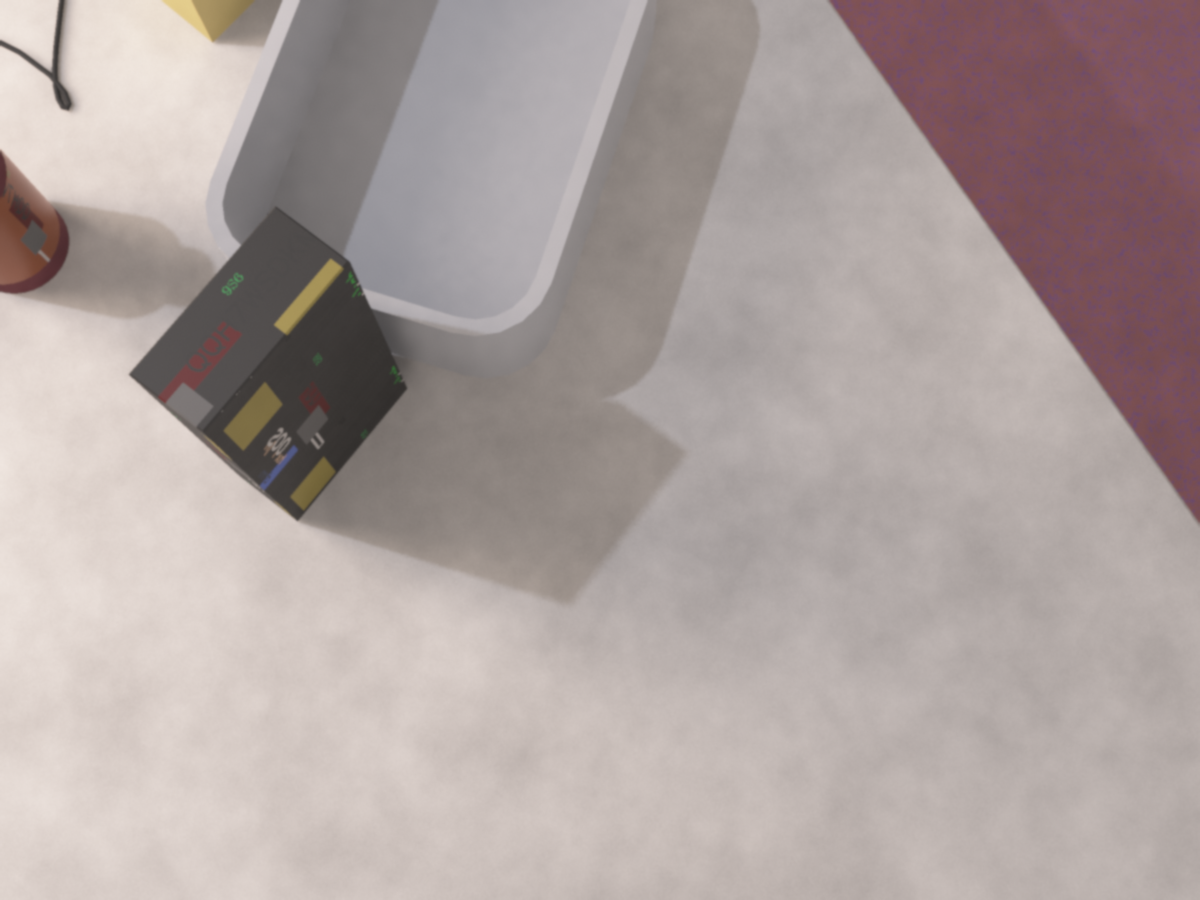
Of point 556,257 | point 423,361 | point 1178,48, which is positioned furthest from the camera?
point 1178,48

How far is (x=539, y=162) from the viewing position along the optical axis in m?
0.786

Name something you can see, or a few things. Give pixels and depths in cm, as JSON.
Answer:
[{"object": "box", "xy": [277, 364], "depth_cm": 58.5}]

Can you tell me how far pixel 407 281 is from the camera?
770 mm

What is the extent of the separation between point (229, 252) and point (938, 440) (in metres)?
0.359

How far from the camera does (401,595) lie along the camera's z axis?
2.416ft

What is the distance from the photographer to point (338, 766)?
71.8cm

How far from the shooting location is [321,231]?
2.547 ft

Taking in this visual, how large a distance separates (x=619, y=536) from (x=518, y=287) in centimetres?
13.9

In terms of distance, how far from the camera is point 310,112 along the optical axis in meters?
0.792

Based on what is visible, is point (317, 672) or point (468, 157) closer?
point (317, 672)

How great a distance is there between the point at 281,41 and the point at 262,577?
0.857 feet

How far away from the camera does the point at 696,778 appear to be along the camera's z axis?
717 mm

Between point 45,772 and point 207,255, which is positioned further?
point 207,255

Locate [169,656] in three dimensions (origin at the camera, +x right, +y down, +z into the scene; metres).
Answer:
(-0.209, 0.100, 0.729)

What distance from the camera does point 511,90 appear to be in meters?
0.795

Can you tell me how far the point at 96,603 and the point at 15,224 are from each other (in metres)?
0.187

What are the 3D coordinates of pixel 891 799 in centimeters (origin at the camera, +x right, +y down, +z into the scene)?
(13.9, 16.7, 71.5)
